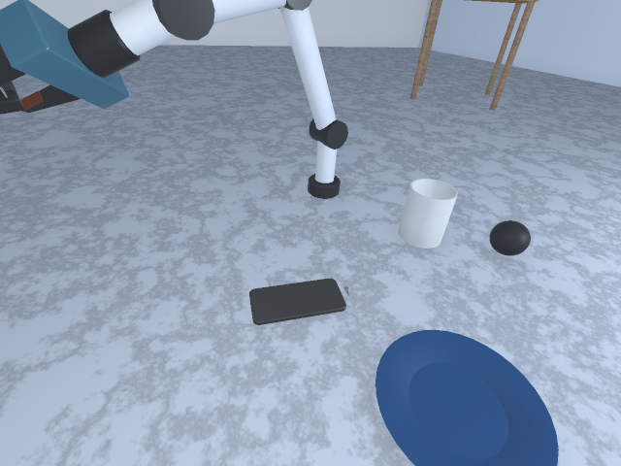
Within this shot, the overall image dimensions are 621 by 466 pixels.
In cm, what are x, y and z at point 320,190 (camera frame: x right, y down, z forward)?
(2.4, -9.8, 75.6)

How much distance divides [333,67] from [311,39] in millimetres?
2031

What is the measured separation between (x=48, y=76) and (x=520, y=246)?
727 millimetres

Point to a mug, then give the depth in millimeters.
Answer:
(427, 213), 589 millimeters

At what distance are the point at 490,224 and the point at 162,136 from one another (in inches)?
38.73

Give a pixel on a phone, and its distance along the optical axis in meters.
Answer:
(295, 301), 0.491 meters

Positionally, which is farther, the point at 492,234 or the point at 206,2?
the point at 492,234

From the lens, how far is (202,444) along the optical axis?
13.22 inches

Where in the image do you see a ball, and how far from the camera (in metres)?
(509,238), 0.587 metres

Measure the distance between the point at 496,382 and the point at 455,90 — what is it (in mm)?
1928

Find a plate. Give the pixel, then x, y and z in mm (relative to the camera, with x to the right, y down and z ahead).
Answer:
(461, 404), at (176, 200, 380)

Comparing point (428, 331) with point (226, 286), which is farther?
point (226, 286)

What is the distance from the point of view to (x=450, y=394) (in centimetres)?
38.9

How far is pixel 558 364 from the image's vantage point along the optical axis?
17.13 inches

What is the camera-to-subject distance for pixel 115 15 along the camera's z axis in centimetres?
35.4

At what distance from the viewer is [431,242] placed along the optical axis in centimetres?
62.4

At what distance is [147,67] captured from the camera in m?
2.010

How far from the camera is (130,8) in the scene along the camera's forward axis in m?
0.352

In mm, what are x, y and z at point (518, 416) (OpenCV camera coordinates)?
(235, 207, 367)

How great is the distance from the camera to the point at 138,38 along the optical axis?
0.363 m

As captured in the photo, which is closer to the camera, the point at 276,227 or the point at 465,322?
the point at 465,322
